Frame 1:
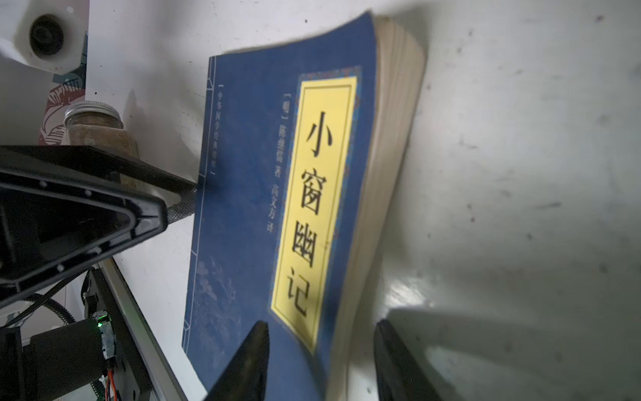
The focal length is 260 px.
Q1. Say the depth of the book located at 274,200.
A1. ~115 mm.

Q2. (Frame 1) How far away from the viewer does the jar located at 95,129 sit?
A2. ~227 mm.

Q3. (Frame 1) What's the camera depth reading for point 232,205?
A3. ~139 mm.

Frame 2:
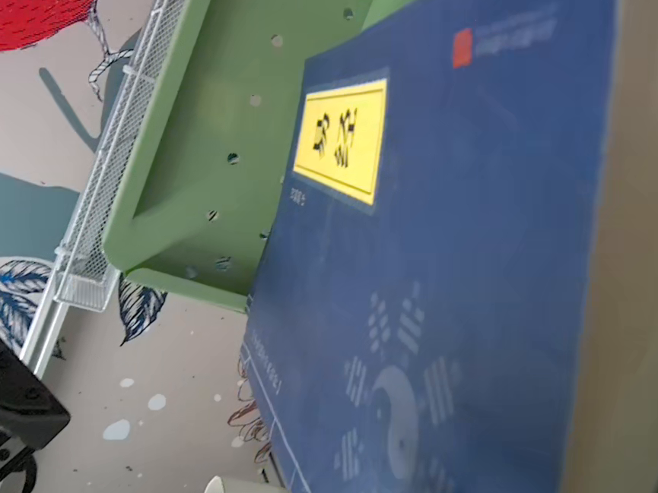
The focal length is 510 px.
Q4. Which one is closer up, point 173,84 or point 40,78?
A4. Point 173,84.

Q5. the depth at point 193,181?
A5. ~265 mm.

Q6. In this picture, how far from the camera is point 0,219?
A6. ~636 mm.

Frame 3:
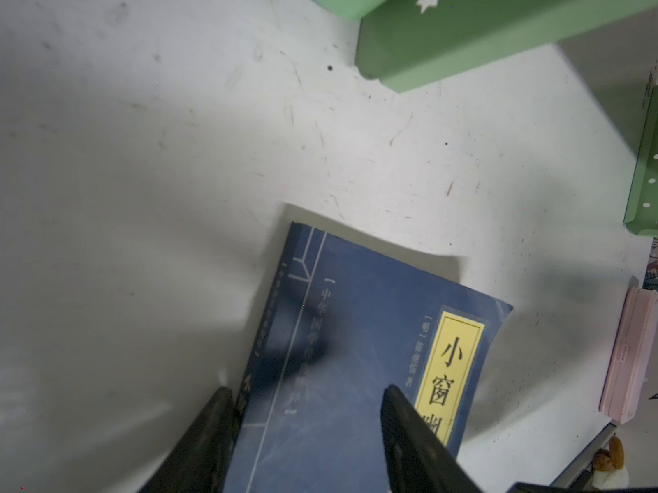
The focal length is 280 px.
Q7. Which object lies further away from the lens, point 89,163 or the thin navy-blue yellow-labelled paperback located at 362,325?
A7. The thin navy-blue yellow-labelled paperback located at 362,325.

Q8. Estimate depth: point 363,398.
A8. ~118 mm.

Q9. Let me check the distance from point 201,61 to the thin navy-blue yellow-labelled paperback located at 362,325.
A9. ~98 mm.

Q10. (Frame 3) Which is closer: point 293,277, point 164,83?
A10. Point 164,83.

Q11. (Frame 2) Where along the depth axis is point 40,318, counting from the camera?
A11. ~650 mm.

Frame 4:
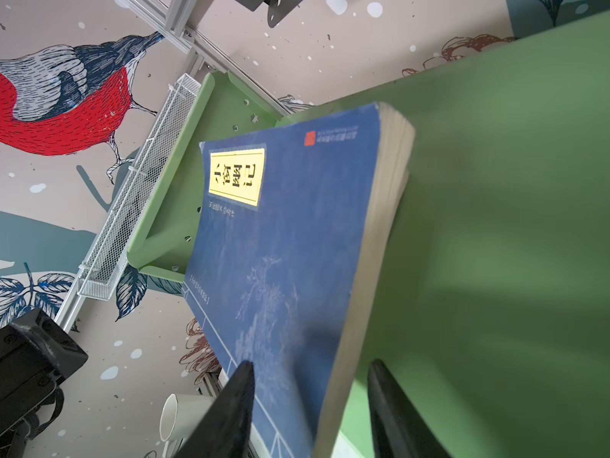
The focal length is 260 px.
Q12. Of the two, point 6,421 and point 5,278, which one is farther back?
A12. Point 5,278.

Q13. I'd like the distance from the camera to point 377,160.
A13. ~80 mm.

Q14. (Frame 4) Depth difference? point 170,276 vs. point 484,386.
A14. ~158 mm.

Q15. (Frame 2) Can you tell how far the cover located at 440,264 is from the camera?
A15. ~104 mm.

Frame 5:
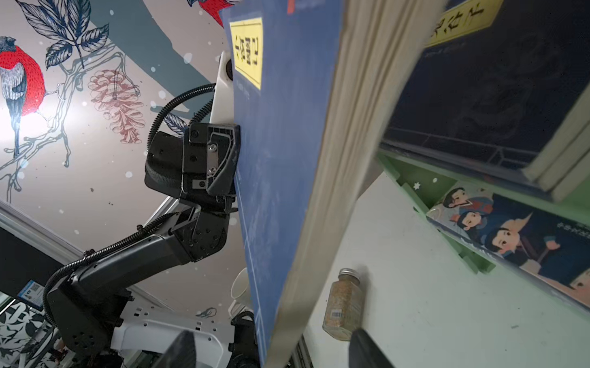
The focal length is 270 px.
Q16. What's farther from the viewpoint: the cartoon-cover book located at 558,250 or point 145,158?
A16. Point 145,158.

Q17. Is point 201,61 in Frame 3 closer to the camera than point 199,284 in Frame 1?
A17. Yep.

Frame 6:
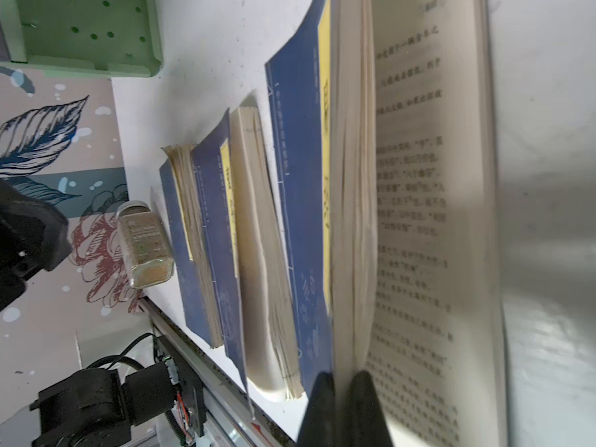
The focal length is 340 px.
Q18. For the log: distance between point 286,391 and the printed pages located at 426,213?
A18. ~157 mm.

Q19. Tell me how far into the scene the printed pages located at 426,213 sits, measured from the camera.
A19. ~123 mm.

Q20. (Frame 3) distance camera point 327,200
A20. ~106 mm.

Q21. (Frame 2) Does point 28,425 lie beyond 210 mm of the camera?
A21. Yep.

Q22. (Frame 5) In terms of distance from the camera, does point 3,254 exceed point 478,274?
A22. Yep.

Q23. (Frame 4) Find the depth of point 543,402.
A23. ~80 mm.

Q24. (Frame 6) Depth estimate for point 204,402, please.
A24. ~459 mm.

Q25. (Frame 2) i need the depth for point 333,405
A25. ~148 mm.

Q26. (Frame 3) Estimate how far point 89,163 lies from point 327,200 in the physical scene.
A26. ~72 mm.

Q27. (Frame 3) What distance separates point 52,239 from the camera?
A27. ~61 mm.

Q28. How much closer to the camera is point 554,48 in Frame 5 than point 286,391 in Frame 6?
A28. 82 mm.

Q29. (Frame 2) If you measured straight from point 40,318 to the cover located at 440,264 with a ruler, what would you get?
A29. ~659 mm.

